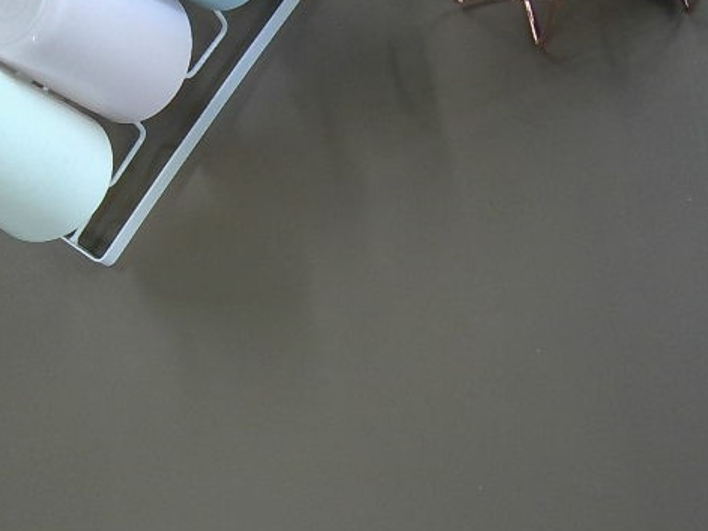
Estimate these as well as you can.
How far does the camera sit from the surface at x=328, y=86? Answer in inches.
17.6 in

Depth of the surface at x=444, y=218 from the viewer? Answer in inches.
16.5 in

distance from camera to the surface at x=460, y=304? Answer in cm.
40.7 cm

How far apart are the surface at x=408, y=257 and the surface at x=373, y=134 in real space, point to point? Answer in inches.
3.2 in

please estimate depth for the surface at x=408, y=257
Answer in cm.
41.7 cm

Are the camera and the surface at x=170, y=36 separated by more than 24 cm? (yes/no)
yes

